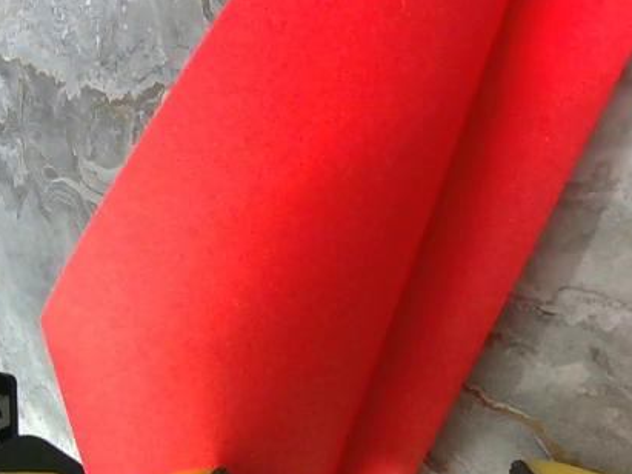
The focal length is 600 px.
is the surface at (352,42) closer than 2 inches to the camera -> no
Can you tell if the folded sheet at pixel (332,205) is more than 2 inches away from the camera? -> yes
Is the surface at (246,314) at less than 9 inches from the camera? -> yes
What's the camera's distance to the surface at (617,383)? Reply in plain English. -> 3.3 inches, roughly.
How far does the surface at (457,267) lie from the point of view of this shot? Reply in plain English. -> Around 3.8 inches.
